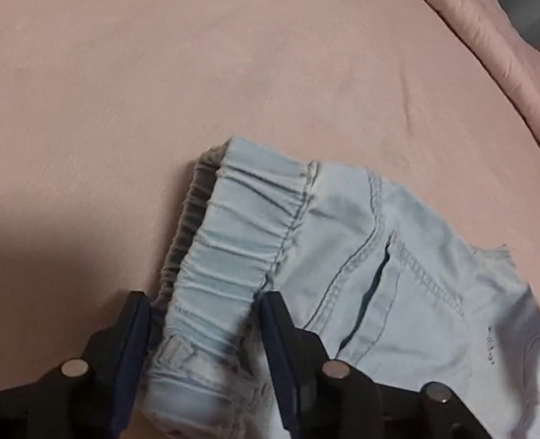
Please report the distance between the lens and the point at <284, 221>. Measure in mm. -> Approx. 133 mm
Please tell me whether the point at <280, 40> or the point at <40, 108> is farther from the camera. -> The point at <280, 40>
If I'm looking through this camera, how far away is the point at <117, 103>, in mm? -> Approx. 143 mm
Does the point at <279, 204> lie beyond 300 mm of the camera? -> No
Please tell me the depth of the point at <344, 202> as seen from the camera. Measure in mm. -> Approx. 151 mm
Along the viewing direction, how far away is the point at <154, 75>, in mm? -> Approx. 160 mm
